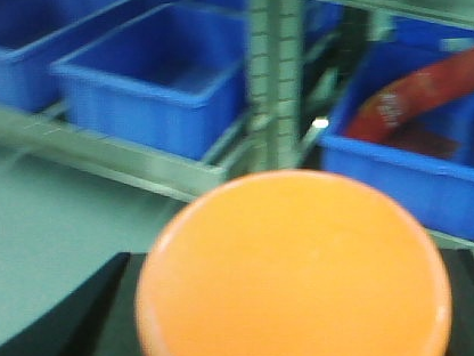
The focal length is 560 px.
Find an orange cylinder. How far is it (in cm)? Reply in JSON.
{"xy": [292, 290], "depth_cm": 8.4}
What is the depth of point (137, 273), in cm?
10.5
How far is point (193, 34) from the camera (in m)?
1.123
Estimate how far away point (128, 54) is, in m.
1.029
